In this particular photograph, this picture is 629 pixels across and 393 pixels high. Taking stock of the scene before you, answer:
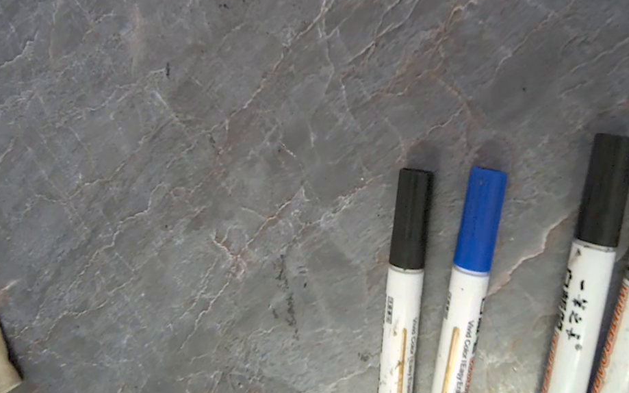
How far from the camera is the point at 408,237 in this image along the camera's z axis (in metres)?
0.17

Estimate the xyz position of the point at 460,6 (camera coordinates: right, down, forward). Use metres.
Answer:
(0.054, -0.064, 0.159)

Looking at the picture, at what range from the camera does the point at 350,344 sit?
0.632 feet

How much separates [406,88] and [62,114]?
17.1 cm

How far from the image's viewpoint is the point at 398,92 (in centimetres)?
17.2

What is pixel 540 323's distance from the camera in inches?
6.28

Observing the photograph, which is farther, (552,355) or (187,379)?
(187,379)

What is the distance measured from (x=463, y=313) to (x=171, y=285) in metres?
0.14

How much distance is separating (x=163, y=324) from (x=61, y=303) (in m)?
0.06

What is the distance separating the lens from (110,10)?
22.3 cm

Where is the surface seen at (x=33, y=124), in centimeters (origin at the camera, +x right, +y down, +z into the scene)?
(-13.7, -3.4, 25.1)

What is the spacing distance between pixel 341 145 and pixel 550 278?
92mm

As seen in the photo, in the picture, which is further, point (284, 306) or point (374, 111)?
point (284, 306)

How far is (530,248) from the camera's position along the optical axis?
0.16 meters

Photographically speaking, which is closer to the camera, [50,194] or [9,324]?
[50,194]

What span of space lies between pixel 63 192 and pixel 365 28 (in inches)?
6.73

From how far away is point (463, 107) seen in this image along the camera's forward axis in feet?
0.53

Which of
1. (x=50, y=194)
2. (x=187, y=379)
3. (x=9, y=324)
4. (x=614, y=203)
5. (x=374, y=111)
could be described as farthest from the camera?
(x=9, y=324)

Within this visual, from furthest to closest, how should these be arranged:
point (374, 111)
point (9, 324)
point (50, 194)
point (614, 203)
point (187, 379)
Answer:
point (9, 324), point (50, 194), point (187, 379), point (374, 111), point (614, 203)

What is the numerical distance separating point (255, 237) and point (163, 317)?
0.209ft

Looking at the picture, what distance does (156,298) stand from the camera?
0.760ft

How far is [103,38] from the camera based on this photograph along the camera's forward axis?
8.94 inches

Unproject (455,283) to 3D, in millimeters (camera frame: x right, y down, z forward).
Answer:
(52, 29, 160)
